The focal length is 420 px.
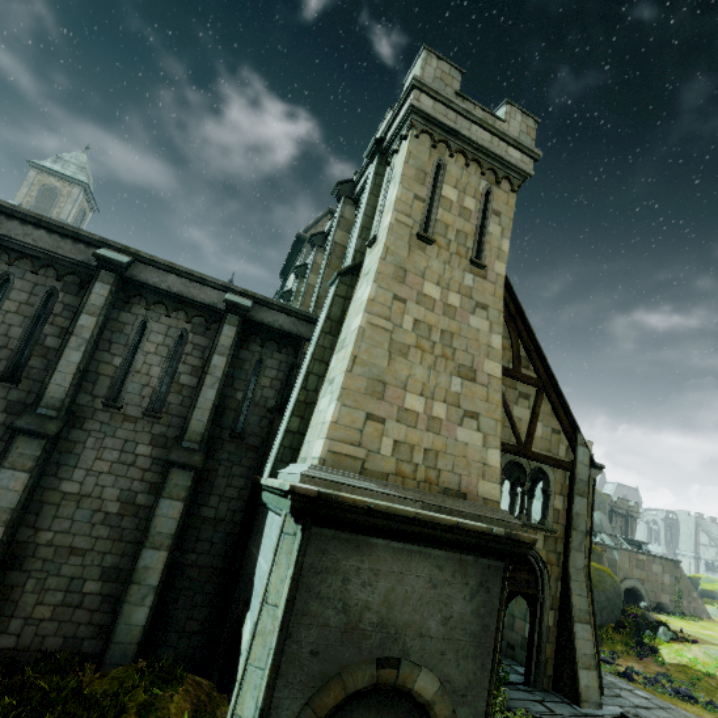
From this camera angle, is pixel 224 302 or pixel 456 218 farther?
pixel 224 302

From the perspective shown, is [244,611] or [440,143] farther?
[440,143]

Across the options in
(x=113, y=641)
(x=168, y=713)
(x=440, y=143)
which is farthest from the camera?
(x=440, y=143)

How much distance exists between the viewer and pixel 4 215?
1115cm

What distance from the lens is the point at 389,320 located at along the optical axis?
9.46 m

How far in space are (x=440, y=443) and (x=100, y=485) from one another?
841cm

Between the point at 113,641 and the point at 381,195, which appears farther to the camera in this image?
the point at 381,195

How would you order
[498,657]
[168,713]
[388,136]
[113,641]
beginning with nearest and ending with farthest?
[168,713], [498,657], [113,641], [388,136]

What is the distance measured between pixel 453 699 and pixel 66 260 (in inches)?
531

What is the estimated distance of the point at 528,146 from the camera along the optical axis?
39.7 feet

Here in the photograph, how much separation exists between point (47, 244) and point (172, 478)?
681 centimetres

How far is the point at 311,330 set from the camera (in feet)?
43.6

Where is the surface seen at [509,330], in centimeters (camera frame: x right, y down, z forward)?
(499, -91, 1367)

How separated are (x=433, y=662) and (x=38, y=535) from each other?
9.16 metres

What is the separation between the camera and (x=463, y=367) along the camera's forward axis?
32.2ft

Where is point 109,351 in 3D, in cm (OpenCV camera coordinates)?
(-653, -16, 1141)

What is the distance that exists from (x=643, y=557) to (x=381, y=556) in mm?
41457

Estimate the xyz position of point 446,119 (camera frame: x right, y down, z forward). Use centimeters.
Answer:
(234, -628, 1131)

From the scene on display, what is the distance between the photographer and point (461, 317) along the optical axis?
33.7ft

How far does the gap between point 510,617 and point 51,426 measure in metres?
15.0

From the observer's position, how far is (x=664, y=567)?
1456 inches

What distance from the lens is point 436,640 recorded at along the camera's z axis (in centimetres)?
747

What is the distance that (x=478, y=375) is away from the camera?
9938 millimetres
